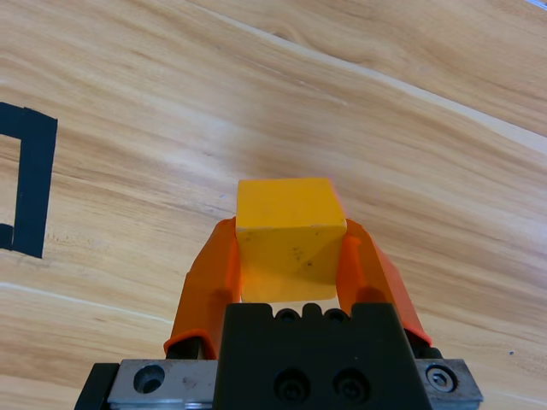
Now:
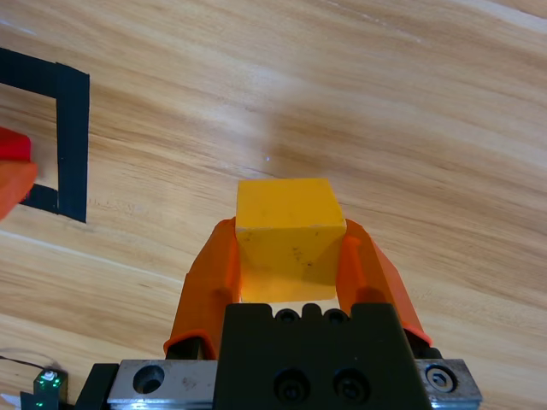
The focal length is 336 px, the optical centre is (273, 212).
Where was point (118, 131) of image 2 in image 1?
[82, 171]
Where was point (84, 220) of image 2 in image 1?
[40, 256]
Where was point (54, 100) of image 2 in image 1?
[18, 141]
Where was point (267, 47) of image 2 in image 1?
[223, 103]
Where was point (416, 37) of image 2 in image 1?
[343, 101]
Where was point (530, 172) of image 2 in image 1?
[436, 207]
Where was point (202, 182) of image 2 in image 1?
[162, 217]
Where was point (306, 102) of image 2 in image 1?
[256, 149]
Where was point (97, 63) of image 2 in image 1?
[65, 110]
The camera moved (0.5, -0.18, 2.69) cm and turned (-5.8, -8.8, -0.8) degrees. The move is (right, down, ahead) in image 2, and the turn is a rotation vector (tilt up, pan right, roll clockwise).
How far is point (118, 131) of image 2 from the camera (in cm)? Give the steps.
In image 1: (82, 171)
Lens distortion: small
Without the rotation = (82, 171) rotated by (5.8, 8.8, 0.8) degrees = (143, 138)
Parallax in x = 143 - 118 = 25 px
Pixels from centre = 143 - 273 = -130 px
Depth = (focal length * move right - pixels from centre * move ahead) / parallax = (336 * 0.5 - (-130) * 2.69) / 25 = (168 - (-349.7)) / 25 = 517.7 / 25 = 20.7 cm
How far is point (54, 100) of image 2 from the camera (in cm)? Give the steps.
In image 1: (18, 141)
Lens distortion: small
Without the rotation = (18, 141) rotated by (5.8, 8.8, 0.8) degrees = (87, 110)
Parallax in x = 87 - 54 = 33 px
Pixels from centre = 87 - 273 = -186 px
Depth = (focal length * move right - pixels from centre * move ahead) / parallax = (336 * 0.5 - (-186) * 2.69) / 33 = (168 - (-500.34)) / 33 = 668.34 / 33 = 20.3 cm
